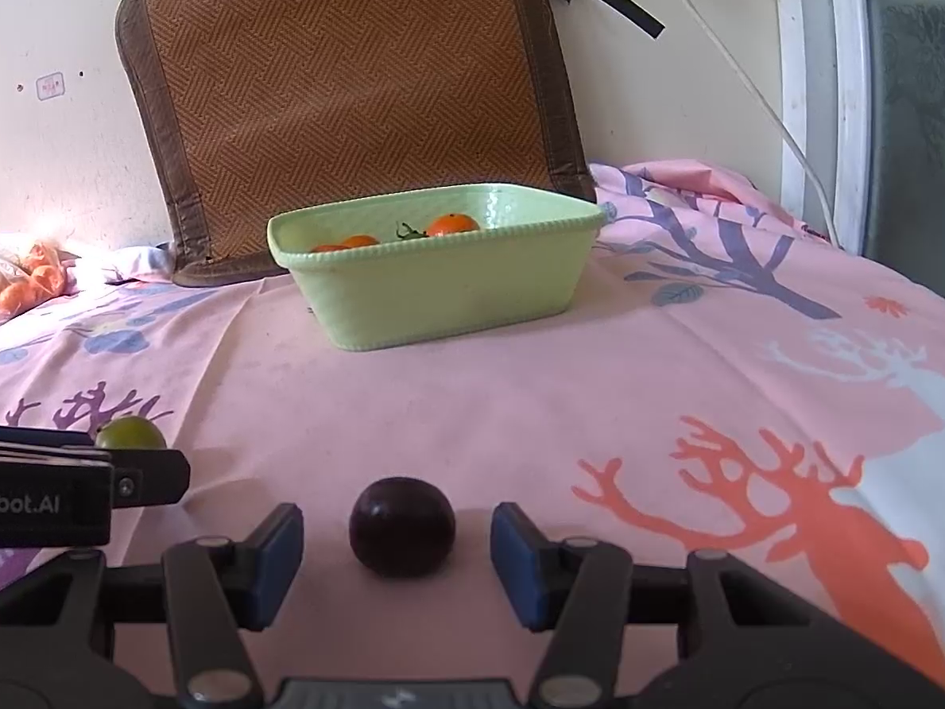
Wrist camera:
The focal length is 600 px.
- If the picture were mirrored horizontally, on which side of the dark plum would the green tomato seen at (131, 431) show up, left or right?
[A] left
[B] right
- B
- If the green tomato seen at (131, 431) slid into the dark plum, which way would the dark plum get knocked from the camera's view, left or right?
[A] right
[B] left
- A
